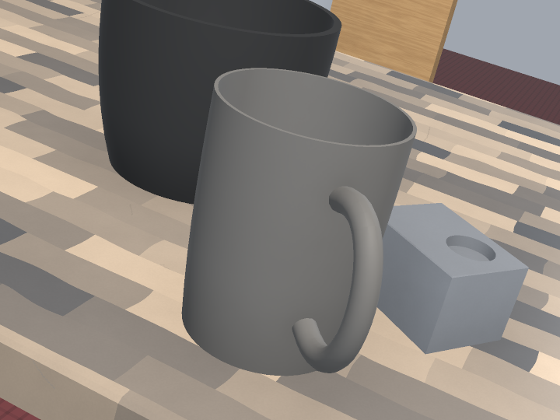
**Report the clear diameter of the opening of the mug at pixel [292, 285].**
77 millimeters

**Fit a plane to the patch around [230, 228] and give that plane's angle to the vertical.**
2°

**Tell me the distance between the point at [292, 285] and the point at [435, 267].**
82 millimeters

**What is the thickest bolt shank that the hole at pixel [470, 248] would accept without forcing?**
24 millimeters

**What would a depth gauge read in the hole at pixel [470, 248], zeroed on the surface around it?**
6 millimeters

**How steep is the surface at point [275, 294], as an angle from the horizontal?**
87°

